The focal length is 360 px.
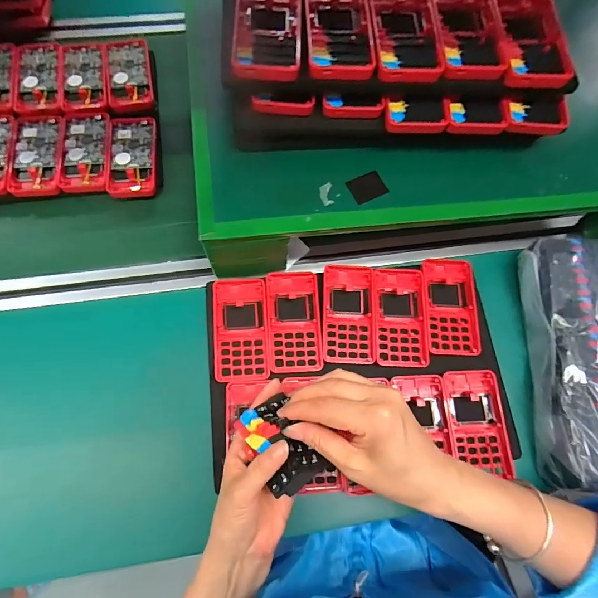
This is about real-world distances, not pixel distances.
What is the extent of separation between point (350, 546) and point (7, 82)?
792 mm

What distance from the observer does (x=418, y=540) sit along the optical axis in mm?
411

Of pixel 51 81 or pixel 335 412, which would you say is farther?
pixel 51 81

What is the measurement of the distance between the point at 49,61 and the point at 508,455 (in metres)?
0.829

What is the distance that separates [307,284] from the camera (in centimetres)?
45.3

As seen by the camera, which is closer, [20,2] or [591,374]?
[591,374]

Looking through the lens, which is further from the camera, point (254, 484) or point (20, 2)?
point (20, 2)

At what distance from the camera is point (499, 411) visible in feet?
1.362

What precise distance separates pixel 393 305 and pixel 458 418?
0.153m

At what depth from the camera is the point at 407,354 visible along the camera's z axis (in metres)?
0.439

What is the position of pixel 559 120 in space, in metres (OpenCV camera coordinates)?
(0.271, -0.184, 0.410)

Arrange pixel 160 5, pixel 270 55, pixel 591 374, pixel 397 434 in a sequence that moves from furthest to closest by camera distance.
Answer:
pixel 160 5 → pixel 591 374 → pixel 270 55 → pixel 397 434

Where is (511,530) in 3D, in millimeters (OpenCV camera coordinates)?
(162, 178, 270)

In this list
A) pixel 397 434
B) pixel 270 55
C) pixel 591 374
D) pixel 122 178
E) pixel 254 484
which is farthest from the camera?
pixel 122 178

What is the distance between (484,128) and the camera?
400mm

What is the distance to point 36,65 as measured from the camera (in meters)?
0.566

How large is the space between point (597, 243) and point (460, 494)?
0.388 meters

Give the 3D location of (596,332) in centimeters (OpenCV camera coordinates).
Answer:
(34.2, 4.2, 43.3)

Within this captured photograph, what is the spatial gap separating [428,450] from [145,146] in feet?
1.691

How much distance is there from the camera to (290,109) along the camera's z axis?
38.2 centimetres

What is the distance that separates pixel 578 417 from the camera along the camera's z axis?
1.300 feet

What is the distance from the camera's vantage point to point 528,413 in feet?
1.454

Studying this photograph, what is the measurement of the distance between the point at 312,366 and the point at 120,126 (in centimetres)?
43.6
